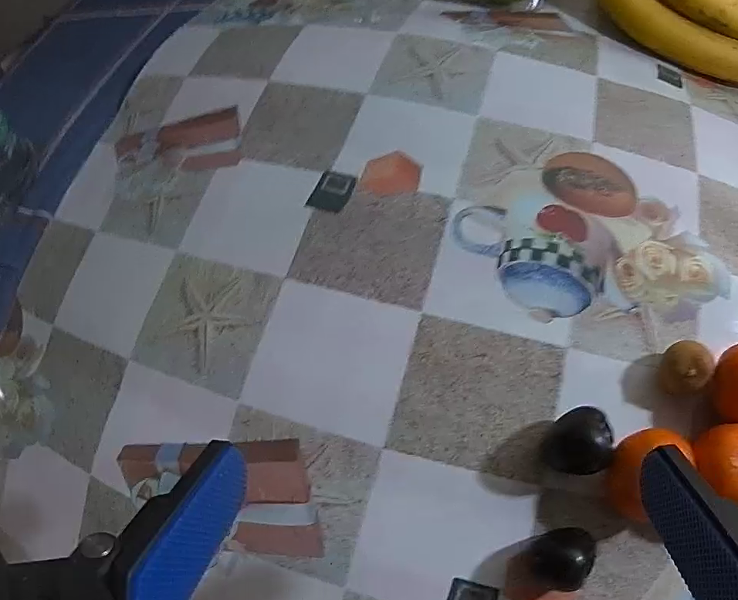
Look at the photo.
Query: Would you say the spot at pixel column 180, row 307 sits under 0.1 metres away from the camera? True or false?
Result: False
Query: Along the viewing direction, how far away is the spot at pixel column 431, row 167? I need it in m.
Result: 0.238 metres
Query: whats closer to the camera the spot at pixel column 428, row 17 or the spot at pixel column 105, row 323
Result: The spot at pixel column 105, row 323
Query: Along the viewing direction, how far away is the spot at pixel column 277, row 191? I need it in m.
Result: 0.243 metres
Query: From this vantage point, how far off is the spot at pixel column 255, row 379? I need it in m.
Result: 0.204 metres
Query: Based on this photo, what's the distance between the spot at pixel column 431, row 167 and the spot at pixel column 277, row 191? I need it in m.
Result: 0.081 metres
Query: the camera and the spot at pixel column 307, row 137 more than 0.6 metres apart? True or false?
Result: False
